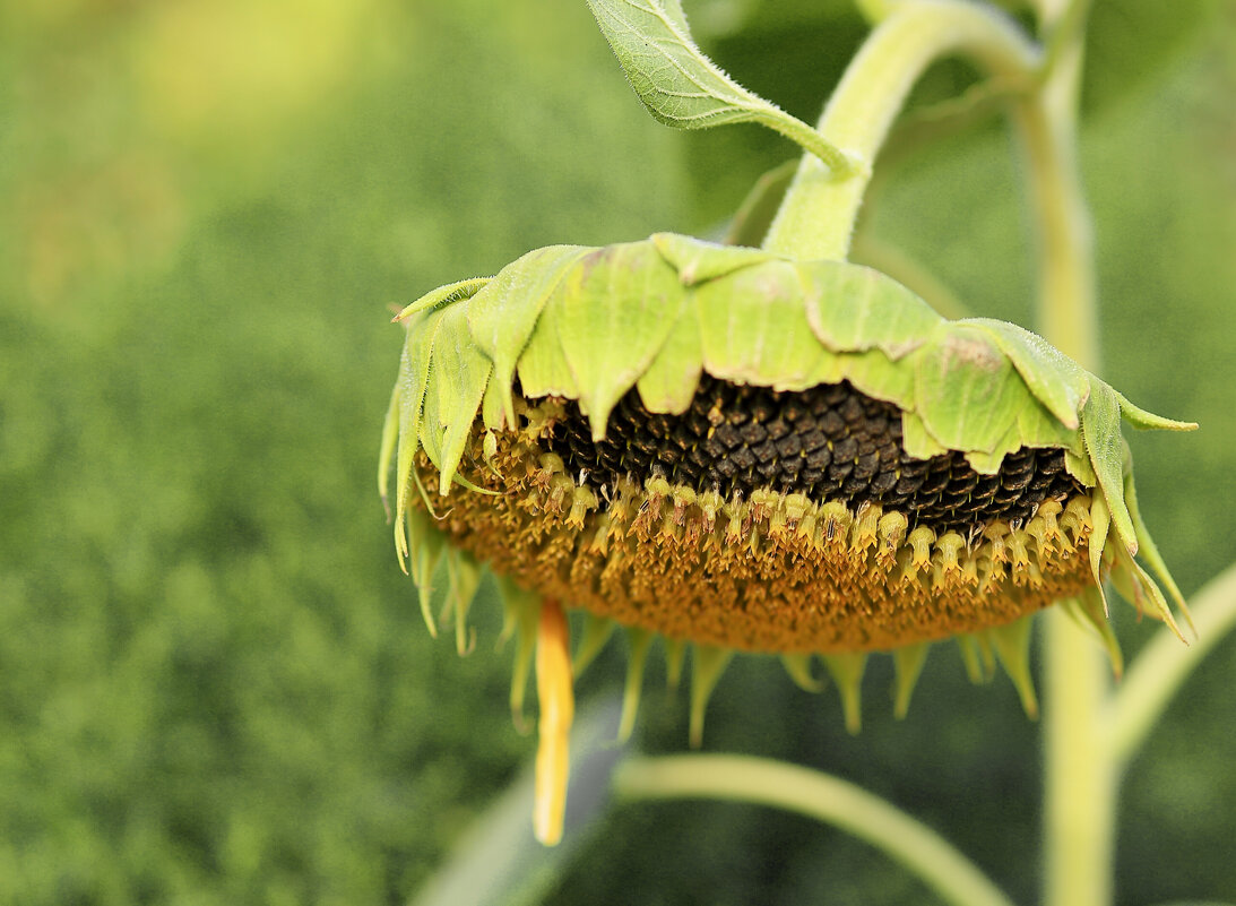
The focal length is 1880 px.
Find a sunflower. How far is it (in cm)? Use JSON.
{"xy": [750, 468], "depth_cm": 36.2}
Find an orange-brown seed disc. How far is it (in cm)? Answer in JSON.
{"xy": [753, 559], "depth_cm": 37.9}
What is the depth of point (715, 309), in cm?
34.0
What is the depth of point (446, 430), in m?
0.366
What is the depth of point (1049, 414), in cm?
34.6
